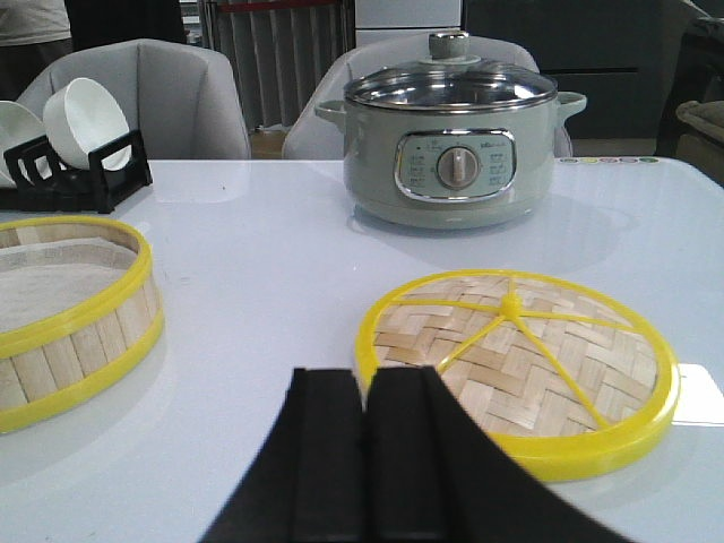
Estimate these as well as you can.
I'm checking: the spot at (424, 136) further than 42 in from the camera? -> No
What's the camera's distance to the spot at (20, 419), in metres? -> The spot at (20, 419) sits about 0.362 m away.
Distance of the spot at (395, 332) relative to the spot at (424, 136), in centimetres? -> Somewhere around 22.4 cm.
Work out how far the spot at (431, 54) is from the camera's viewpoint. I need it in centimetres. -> Somewhere near 62.7 cm.
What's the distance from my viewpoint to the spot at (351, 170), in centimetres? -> The camera is 62.4 cm from the spot at (351, 170).
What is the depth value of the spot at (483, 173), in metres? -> Roughly 0.550 m from the viewpoint.
